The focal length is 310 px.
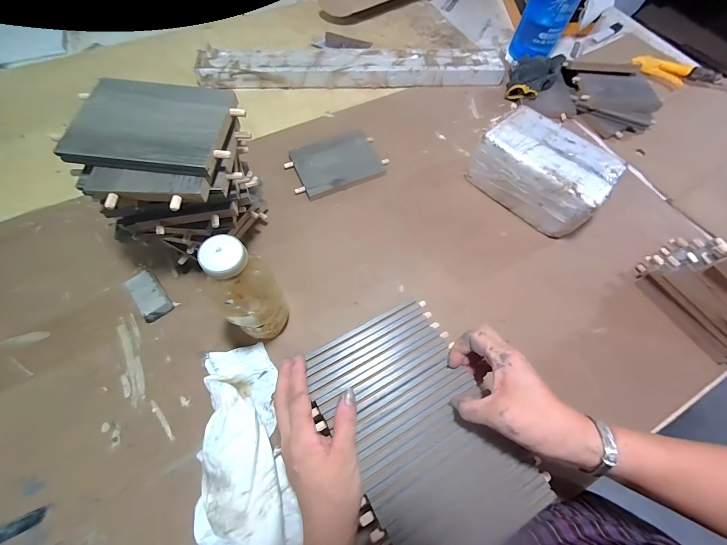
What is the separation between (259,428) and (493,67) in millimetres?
823

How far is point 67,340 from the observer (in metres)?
0.444

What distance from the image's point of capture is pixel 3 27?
72.5 centimetres

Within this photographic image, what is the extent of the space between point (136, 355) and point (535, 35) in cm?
106.5

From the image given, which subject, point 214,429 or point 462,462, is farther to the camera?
point 214,429

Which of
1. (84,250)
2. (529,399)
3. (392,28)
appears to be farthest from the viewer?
(392,28)

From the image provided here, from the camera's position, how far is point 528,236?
540 millimetres

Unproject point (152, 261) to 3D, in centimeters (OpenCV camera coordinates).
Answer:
(-33.8, -1.8, 49.4)

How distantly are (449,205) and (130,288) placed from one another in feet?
1.734

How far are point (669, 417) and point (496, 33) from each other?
963 millimetres

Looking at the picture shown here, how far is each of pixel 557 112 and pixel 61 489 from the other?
41.30 inches

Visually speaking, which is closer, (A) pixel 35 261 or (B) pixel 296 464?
(B) pixel 296 464

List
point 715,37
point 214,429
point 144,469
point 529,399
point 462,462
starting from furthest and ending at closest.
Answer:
point 715,37, point 144,469, point 214,429, point 462,462, point 529,399

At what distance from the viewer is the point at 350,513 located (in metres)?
0.262

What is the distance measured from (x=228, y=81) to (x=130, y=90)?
36.9 centimetres

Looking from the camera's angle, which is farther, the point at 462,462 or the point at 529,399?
the point at 462,462

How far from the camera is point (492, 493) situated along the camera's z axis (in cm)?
28.5

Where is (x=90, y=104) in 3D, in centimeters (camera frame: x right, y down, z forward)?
(-30.0, -18.5, 33.8)

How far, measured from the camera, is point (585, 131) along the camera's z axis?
2.221ft

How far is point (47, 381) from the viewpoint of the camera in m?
0.422

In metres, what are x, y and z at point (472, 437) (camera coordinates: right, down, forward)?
(0.108, 0.164, 0.306)

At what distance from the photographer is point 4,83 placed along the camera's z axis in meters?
0.632

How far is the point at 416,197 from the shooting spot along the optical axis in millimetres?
573
